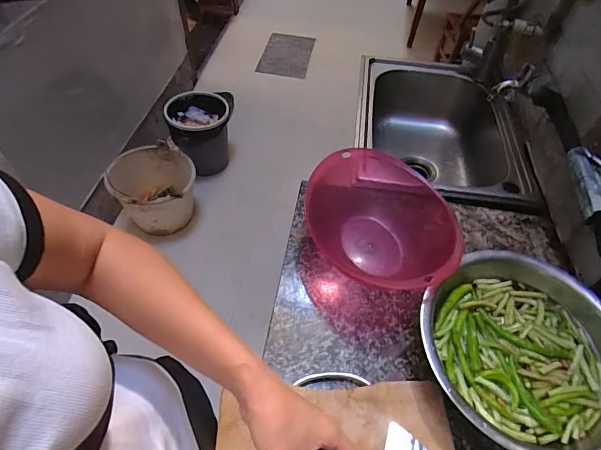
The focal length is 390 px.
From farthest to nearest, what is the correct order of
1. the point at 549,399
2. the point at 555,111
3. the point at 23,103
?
the point at 23,103, the point at 555,111, the point at 549,399

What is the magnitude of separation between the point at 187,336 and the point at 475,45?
1011mm

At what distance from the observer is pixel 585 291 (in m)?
0.552

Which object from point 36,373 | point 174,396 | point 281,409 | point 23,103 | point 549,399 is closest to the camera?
point 36,373

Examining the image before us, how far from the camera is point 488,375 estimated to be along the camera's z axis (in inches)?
20.18

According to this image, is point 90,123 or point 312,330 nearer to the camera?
point 312,330

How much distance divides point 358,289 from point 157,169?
1172 millimetres

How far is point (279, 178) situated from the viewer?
188.4 cm

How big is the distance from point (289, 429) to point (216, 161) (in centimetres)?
143.5

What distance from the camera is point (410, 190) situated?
785 millimetres

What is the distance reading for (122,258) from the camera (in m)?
0.339

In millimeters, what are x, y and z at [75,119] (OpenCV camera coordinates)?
(-931, -438, 1599)

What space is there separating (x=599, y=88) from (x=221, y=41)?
189.9 centimetres

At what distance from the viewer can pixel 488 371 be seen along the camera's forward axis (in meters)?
0.516

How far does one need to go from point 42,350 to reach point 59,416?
0.036 m

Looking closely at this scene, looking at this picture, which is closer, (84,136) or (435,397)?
(435,397)

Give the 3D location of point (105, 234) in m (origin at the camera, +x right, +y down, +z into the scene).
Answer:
(-0.174, 0.009, 0.345)

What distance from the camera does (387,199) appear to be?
0.755 metres

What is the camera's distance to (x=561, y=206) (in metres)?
0.732

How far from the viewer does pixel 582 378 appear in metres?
0.514

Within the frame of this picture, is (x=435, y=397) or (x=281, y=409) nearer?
(x=281, y=409)

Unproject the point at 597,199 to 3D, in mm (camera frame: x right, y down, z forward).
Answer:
(455, -39, 592)

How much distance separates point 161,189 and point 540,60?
1333 millimetres
